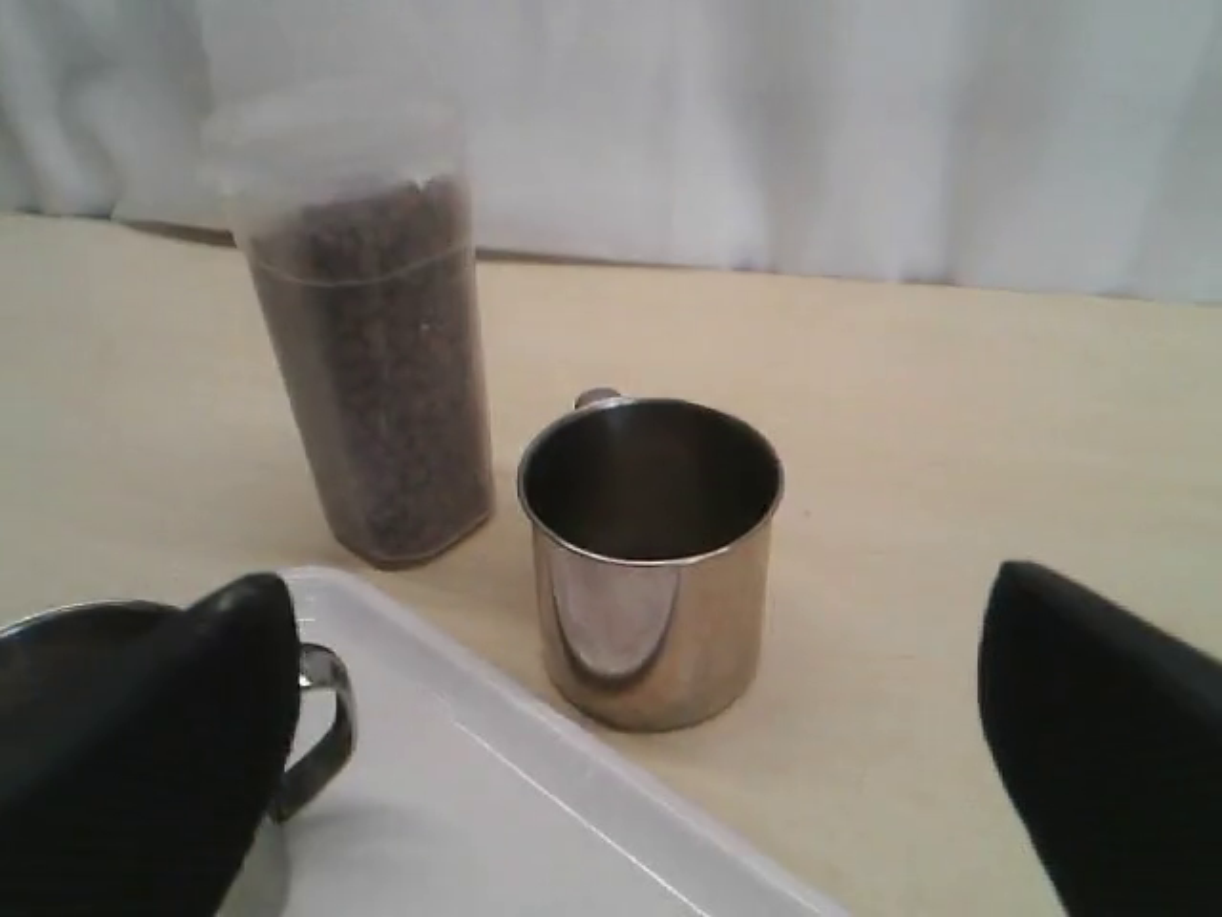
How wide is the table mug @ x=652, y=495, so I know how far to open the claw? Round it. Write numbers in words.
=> Seven centimetres.
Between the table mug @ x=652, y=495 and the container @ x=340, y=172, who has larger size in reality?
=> The container.
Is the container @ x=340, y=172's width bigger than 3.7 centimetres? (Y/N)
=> Y.
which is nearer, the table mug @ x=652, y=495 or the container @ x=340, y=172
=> The container.
